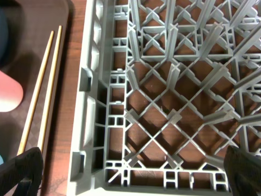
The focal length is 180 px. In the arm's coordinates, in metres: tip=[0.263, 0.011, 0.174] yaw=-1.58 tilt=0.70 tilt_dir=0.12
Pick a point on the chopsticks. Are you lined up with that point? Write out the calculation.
Chopsticks: at (48, 92)
Going straight down, the gripper lands at: (147, 151)
Error right in the picture ≈ -0.169 m
Error up in the picture ≈ 0.093 m
Picture right, in the arm's axes = (cos(yaw), sin(yaw)) = (cos(-1.58), sin(-1.58)) = (-0.009, -1.000)
Picture up, in the arm's axes = (-sin(yaw), cos(yaw)) = (1.000, -0.009)
Move = error right × picture right + error up × picture up = -0.169 × (-0.009, -1.000) + 0.093 × (1.000, -0.009) = (0.095, 0.168) m
Target = tip + move = (0.263, 0.011) + (0.095, 0.168) = (0.358, 0.179) m
Distance to move = √(0.095² + 0.168²) = 0.193 m
Lined up (within 0.02 m)? 0.193 ≥ 0.02, so no
